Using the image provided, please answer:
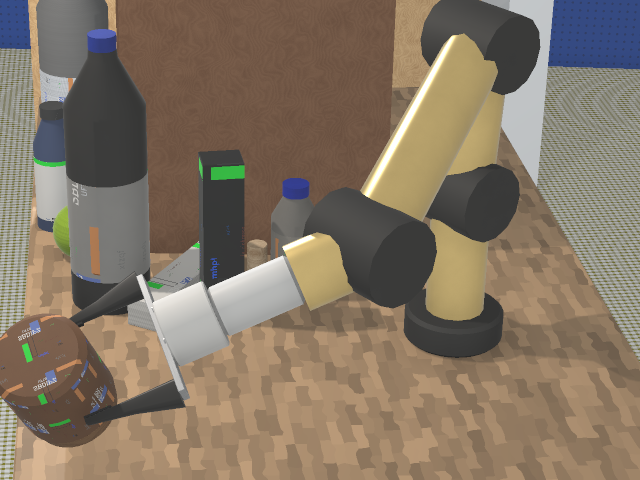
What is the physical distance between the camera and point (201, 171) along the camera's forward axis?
171.8cm

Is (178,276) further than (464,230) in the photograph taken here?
Yes

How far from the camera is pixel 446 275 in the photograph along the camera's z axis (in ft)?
5.622

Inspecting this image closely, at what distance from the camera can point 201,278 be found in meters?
1.787

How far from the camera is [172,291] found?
178.1 cm

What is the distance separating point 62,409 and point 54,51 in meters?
0.730

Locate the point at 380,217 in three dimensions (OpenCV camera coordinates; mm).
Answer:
(52, -19, 1403)

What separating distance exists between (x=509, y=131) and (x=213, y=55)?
2.499 metres

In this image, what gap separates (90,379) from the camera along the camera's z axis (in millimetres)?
1396

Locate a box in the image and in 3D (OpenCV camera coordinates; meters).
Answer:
(221, 215), at (-0.105, -0.026, 1.735)

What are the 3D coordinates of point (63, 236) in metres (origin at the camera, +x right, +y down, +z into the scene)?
(-0.296, -0.004, 1.885)

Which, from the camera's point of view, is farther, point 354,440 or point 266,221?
point 266,221

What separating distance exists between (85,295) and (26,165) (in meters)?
2.683

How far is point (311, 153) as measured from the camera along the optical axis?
6.170 ft

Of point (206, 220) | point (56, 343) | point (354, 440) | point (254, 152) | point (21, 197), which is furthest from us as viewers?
point (21, 197)

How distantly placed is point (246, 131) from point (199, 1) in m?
0.163

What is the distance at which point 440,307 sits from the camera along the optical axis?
173.4 cm

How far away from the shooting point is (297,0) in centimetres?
179.9
